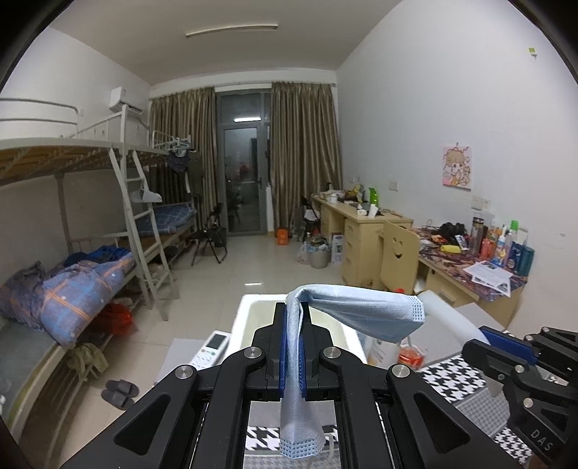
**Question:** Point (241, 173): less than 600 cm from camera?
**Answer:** Yep

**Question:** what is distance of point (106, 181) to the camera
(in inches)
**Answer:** 81.5

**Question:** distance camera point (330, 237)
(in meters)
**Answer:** 2.682

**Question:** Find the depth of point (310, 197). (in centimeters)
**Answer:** 369.9

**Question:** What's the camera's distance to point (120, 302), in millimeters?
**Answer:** 1558

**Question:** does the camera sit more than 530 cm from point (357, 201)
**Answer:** Nope

